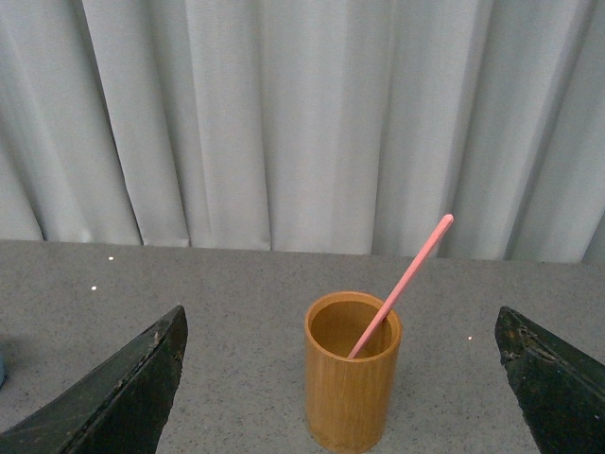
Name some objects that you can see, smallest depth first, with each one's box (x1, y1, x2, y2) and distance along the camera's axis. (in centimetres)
pink stick: [348, 214, 454, 358]; 29.9 cm
brown cup: [305, 291, 403, 453]; 30.5 cm
gray curtain: [0, 0, 605, 262]; 53.0 cm

